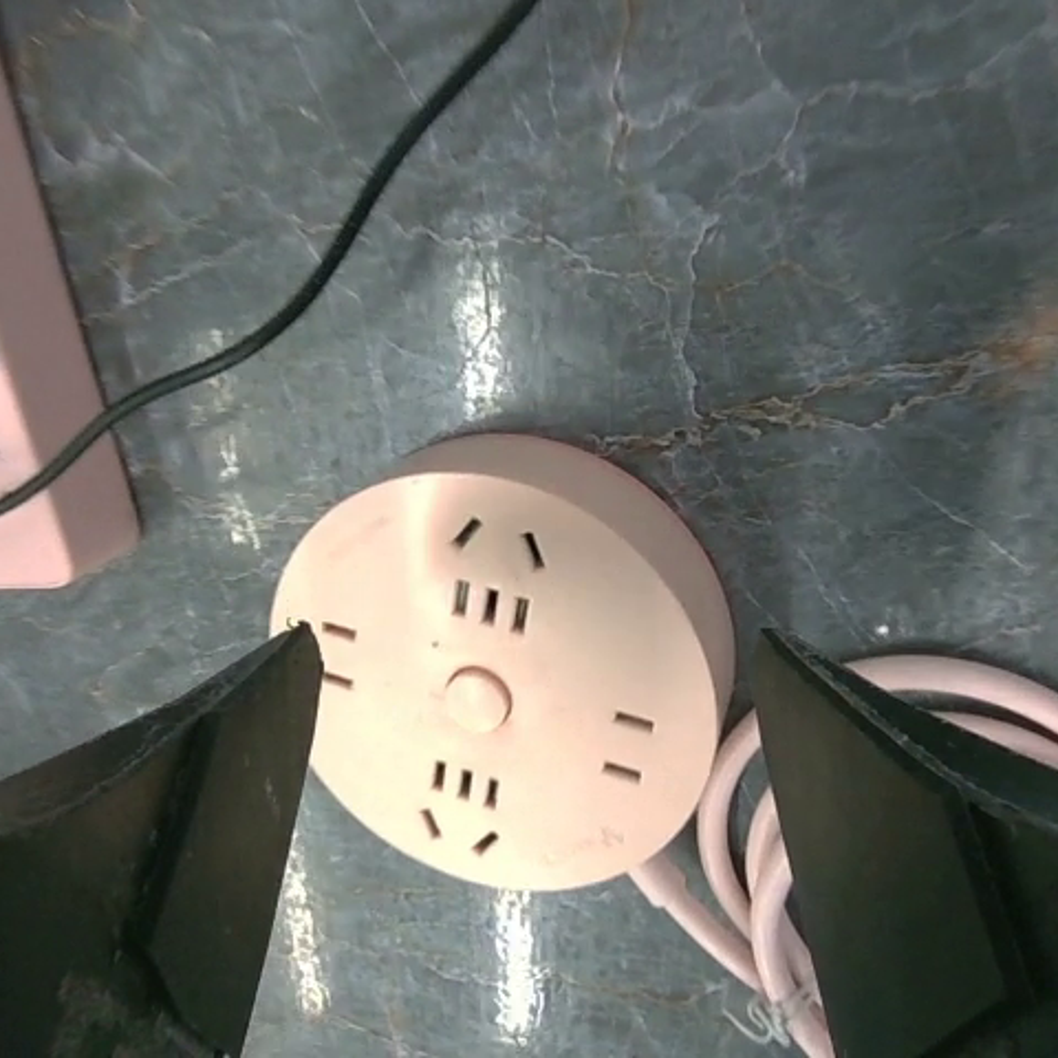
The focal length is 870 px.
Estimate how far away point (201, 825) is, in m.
0.099
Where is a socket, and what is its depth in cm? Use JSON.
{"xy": [523, 622], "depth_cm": 17.3}
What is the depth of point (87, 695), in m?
0.260
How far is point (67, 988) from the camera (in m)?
0.071
